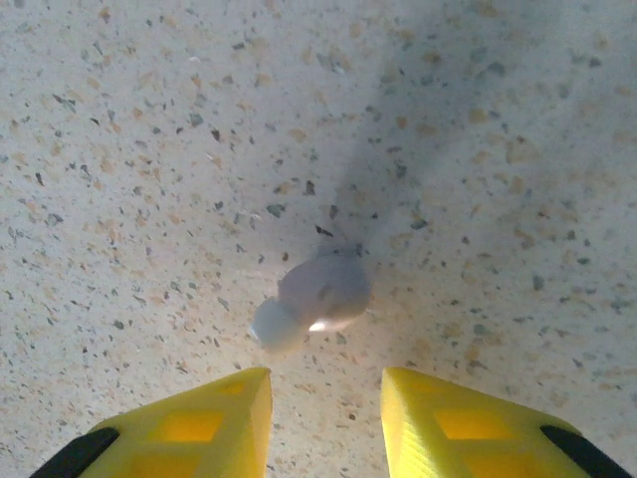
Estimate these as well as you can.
To line the gripper up with the pale earbud, it needs to move 0.2 cm to the left.
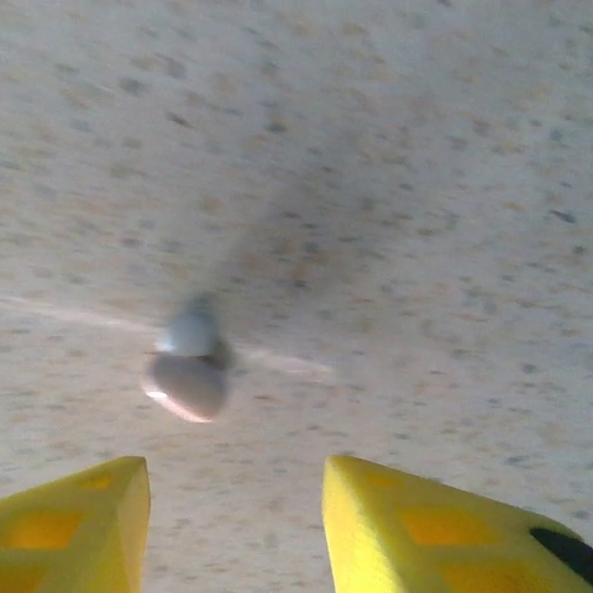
To line the gripper up with the small blurred earbud at 190,371, it needs to move 1.1 cm to the left.
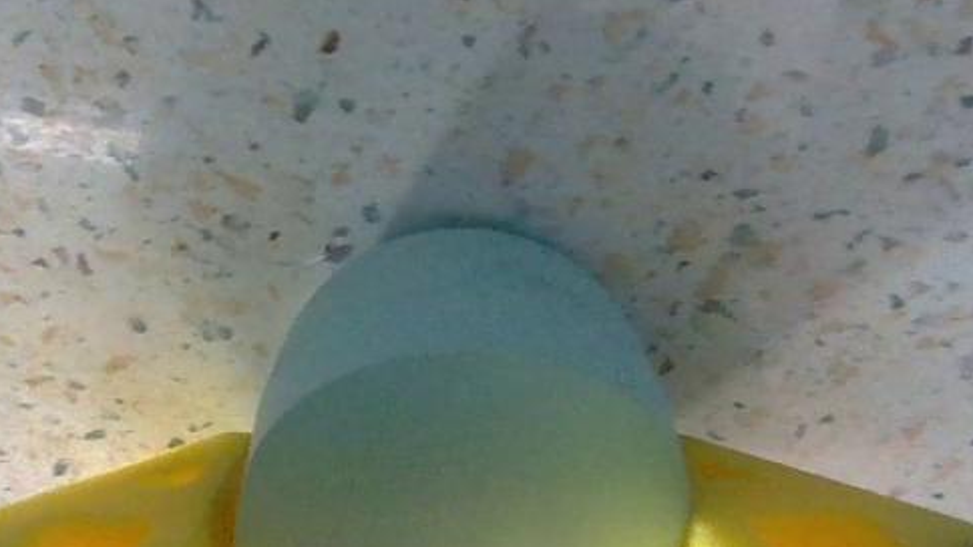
To line the gripper up with the pale teal case at 459,437, it needs to move 0.1 cm to the right.
